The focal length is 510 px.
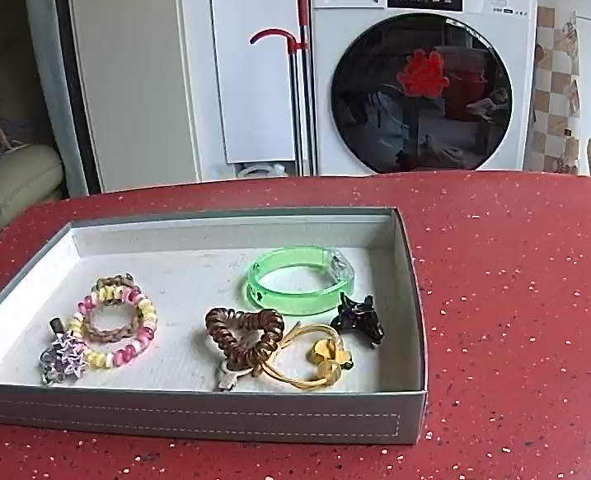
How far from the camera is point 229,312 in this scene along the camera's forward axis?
0.319 metres

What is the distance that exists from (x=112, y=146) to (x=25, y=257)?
755mm

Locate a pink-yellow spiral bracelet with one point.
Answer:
(128,324)

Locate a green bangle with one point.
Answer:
(301, 279)

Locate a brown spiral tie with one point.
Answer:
(247,333)

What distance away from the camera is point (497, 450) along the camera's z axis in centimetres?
22.2

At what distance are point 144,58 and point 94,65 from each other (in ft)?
0.419

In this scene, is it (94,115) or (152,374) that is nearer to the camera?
(152,374)

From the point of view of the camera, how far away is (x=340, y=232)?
41.2 cm

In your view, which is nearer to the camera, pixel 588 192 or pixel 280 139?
pixel 588 192

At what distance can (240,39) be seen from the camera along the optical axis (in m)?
1.331

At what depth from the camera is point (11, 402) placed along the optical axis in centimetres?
24.6

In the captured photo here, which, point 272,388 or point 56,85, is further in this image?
point 56,85

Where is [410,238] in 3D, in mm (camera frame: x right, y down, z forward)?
(98, -3, 433)

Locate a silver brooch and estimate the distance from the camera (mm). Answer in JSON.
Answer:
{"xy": [63, 359], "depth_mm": 293}

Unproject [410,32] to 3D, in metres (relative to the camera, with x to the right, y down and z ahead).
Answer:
(0.289, -0.565, 1.249)

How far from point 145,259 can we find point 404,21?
109.2 centimetres

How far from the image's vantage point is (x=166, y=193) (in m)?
0.580

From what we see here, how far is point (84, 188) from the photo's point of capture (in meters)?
1.227

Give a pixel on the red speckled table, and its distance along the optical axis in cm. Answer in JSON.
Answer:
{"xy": [503, 365], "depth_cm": 27.9}

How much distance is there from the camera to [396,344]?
0.981 ft

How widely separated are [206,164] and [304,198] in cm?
77.2

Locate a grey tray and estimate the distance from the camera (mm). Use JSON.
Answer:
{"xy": [181, 421], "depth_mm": 236}
